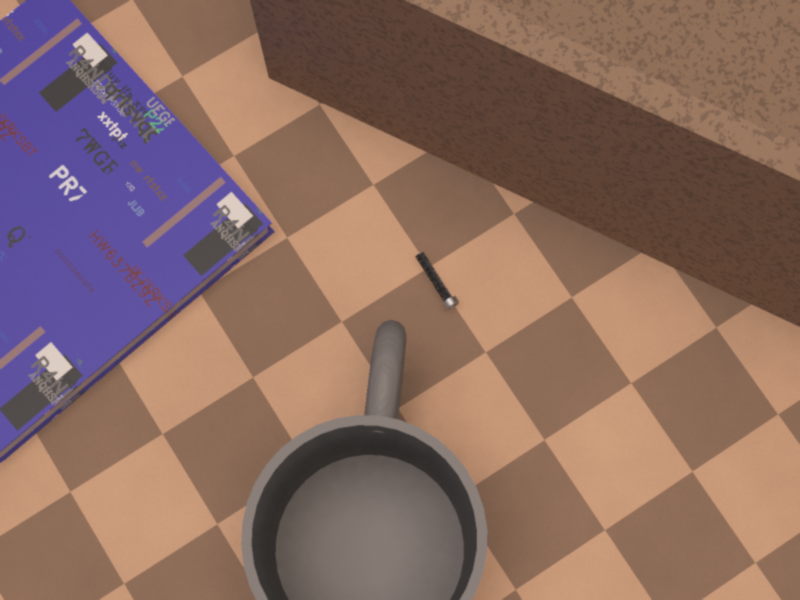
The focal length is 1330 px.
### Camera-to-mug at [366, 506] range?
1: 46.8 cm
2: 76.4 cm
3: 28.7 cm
1: 46.8 cm

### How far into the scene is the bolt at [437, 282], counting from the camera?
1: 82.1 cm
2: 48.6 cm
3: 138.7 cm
2: 48.6 cm

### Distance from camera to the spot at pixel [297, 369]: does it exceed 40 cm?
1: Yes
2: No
1: Yes

